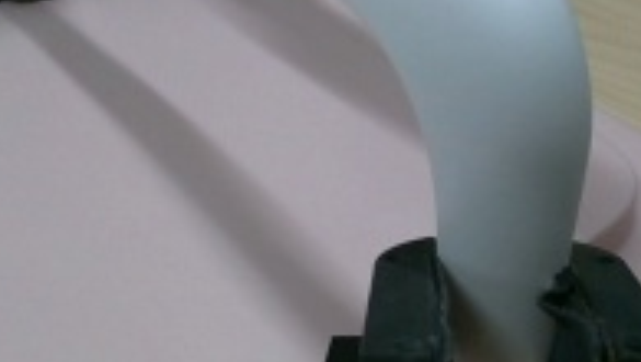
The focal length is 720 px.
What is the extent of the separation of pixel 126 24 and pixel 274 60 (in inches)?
1.97

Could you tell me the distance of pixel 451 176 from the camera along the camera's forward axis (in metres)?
0.086

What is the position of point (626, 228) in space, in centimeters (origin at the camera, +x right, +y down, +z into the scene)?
(6.6, 1.0, 14.7)

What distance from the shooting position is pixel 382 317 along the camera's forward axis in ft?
0.261

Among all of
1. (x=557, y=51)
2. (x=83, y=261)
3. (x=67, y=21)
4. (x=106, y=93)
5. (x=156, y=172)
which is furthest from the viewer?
(x=67, y=21)

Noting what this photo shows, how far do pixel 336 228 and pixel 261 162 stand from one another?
0.105 ft

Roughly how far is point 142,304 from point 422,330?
0.252ft

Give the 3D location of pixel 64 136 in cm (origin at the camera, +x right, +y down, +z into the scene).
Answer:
(-6.3, -1.1, 19.4)

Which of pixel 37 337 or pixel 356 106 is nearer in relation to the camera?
pixel 37 337

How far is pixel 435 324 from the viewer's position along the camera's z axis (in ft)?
0.255

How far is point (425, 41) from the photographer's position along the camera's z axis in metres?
0.081

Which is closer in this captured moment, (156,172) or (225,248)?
(225,248)

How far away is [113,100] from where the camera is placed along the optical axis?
0.201 metres

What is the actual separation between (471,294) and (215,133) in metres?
0.105

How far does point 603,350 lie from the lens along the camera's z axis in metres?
0.073

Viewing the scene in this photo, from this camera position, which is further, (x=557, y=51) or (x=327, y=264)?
(x=327, y=264)

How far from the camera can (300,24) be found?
214mm

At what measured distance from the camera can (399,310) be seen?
3.17 inches

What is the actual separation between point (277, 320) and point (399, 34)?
6.2 cm

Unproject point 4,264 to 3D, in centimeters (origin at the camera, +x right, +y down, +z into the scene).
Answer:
(-6.5, 1.8, 16.0)

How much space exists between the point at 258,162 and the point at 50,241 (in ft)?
0.157

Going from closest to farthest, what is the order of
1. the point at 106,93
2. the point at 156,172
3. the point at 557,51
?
the point at 557,51
the point at 156,172
the point at 106,93

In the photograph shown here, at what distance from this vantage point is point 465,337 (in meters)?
0.097
